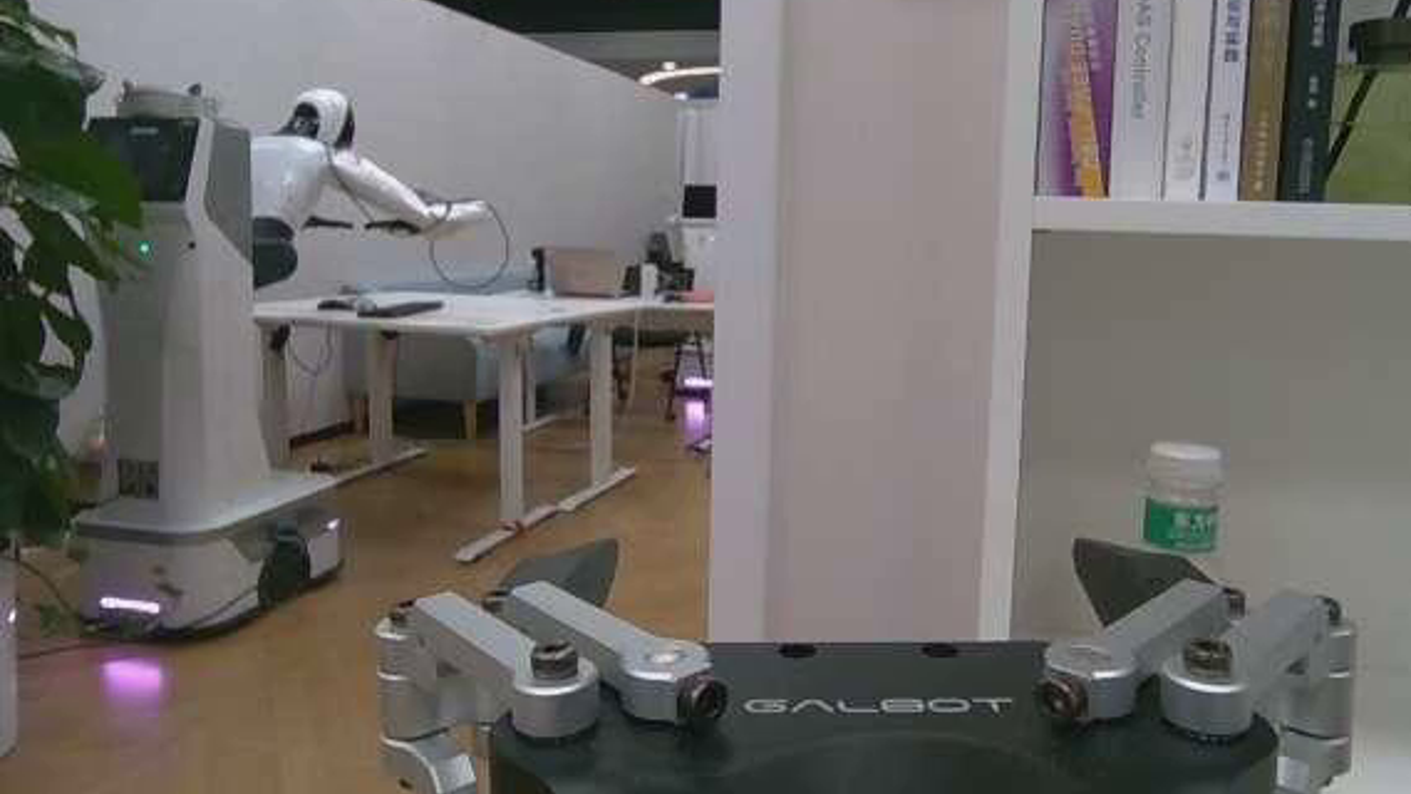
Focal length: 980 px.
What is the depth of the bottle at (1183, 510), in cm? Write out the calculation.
Actual size ≈ 4.0 cm
Edges: (1145, 509), (1219, 511)
Size in the image = √((1219 - 1145)² + (511 - 509)²) = 74 px
Depth = focal length × actual size / size in the image = 980 × 4.0 / 74 = 53.0 cm
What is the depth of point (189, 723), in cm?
201.0
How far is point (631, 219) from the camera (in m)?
6.746
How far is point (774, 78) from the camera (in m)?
0.796
